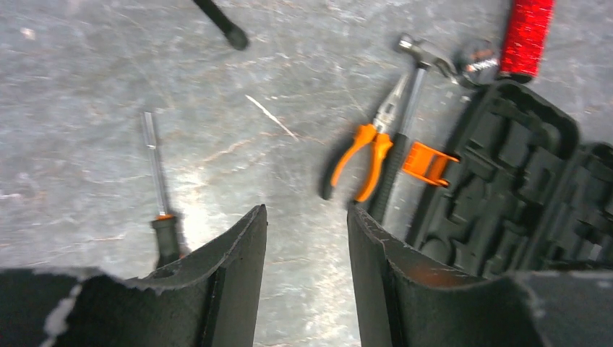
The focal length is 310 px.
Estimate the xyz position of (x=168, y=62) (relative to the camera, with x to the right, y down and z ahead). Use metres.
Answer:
(-0.140, -0.110, 0.305)

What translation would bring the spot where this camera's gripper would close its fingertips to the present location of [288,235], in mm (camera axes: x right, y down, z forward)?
(-23, 47, 188)

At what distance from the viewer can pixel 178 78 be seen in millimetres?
308

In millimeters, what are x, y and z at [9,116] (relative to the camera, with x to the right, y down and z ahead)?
(-274, -53, 282)

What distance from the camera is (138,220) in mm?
307

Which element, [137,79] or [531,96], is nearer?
[137,79]

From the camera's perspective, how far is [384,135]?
33.6 centimetres

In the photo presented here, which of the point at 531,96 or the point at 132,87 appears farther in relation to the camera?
the point at 531,96

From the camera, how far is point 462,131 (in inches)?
13.79

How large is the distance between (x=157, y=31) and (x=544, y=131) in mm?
448

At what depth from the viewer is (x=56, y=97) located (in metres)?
0.288

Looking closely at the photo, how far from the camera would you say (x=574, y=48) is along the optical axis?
39.9 centimetres

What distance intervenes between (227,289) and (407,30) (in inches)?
14.19

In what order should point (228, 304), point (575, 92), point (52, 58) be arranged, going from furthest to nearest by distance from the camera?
point (575, 92) → point (52, 58) → point (228, 304)

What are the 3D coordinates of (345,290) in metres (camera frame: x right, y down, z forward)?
(0.039, 0.131, 0.353)

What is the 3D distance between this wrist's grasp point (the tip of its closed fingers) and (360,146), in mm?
195

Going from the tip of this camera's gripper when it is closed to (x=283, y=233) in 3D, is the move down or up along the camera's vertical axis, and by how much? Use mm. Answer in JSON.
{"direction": "down", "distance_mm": 45}

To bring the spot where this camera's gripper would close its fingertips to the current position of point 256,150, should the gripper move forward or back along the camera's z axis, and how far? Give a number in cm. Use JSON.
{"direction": "forward", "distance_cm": 17.7}

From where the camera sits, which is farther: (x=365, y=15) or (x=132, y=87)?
(x=365, y=15)

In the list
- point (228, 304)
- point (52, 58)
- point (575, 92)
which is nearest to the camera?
point (228, 304)

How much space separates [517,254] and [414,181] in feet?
0.527

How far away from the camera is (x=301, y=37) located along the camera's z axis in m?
0.330

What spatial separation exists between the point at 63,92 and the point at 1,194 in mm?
108

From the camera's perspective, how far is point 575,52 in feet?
1.311

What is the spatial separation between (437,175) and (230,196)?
0.227 metres

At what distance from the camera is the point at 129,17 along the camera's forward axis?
29.7 cm

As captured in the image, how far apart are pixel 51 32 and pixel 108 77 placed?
60 mm
